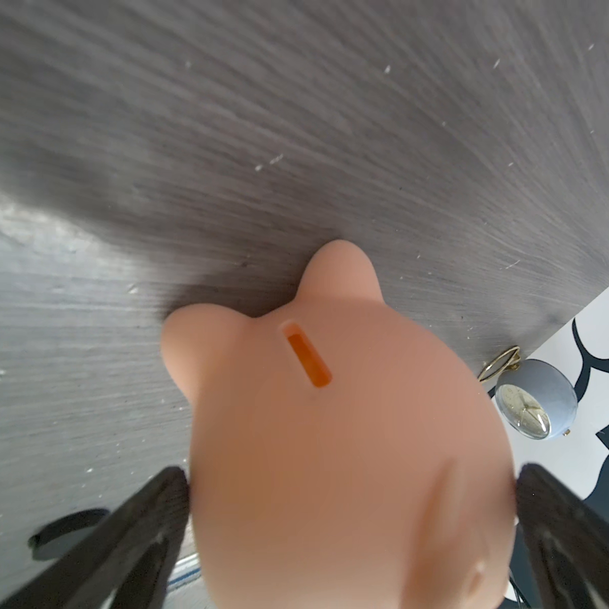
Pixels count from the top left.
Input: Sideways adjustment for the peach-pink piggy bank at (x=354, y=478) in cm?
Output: 0.2 centimetres to the right
